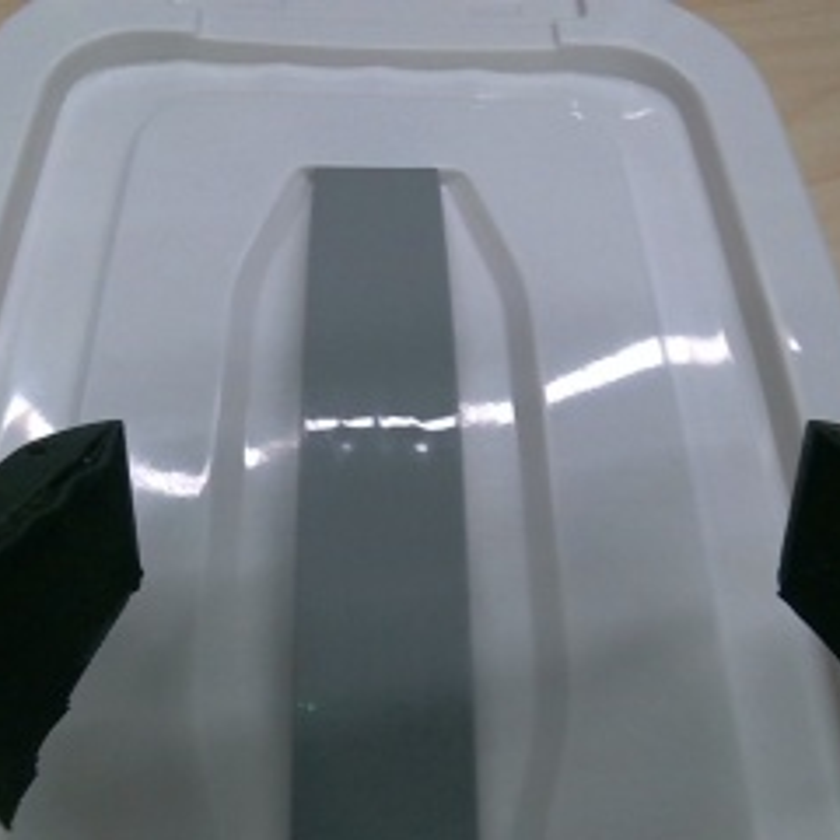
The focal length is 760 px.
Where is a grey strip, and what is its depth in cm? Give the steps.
Position in the image: (379, 509)
Edge pixels: (299, 503), (463, 503)
Size in pixels = 463 - 299 = 164 px
Real size ≈ 2.8 cm
Distance = focal length * real size / size in pixels = 760 * 2.8 / 164 = 13.0 cm
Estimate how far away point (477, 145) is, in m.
0.16
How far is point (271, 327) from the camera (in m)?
0.14
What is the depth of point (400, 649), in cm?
11.8
